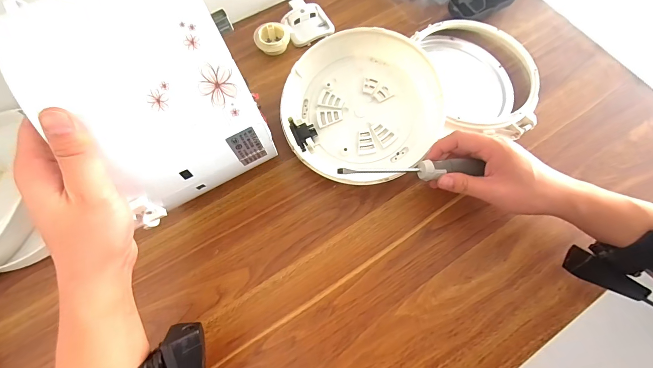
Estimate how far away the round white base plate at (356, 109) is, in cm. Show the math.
Endpoints: (280, 106), (444, 106)
True size ~ 21.8 cm
Size in pixels = 444 - 280 = 164 px
Focal length ~ 300 px
Depth = focal length * true size / size in pixels = 300 * 21.8 / 164 = 39.9 cm
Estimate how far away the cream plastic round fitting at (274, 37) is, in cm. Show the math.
Endpoints: (253, 38), (290, 38)
True size ~ 5.7 cm
Size in pixels = 290 - 253 = 37 px
Depth = focal length * true size / size in pixels = 300 * 5.7 / 37 = 46.2 cm
